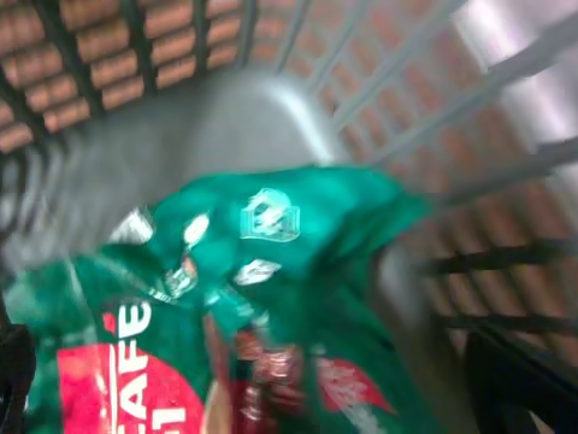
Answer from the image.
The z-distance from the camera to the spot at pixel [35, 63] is 17 cm.
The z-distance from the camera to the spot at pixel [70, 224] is 24 cm.
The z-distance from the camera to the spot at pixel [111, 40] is 18 cm.
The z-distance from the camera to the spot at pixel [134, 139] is 25 cm.
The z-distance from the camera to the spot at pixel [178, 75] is 24 cm.
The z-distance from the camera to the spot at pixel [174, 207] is 23 cm.
